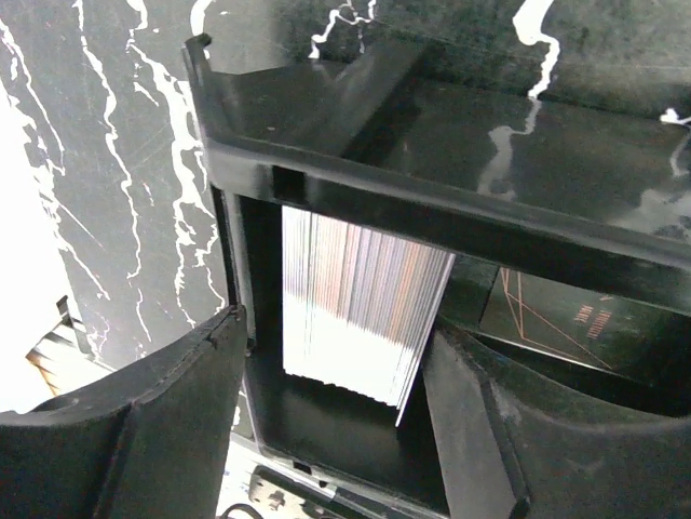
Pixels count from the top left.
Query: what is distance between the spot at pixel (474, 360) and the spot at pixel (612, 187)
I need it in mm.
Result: Around 44 millimeters
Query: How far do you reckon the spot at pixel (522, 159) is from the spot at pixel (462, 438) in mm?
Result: Around 61 millimeters
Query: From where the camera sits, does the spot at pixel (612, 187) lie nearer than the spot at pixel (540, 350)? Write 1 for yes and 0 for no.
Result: 1
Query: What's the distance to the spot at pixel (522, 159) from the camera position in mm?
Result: Around 99 millimeters
